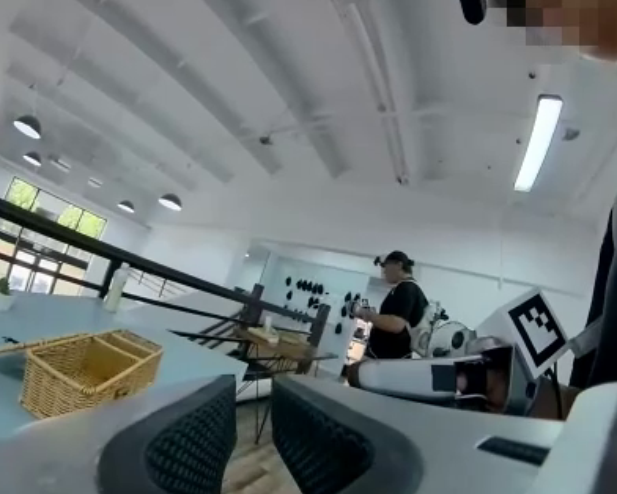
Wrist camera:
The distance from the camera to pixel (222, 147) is 4.40 m.
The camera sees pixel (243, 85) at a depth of 3.03 m.
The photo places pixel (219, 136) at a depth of 4.10 m.
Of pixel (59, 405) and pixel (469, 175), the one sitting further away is pixel (469, 175).
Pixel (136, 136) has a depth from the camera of 4.05 m.
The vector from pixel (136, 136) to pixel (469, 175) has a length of 6.27 m.
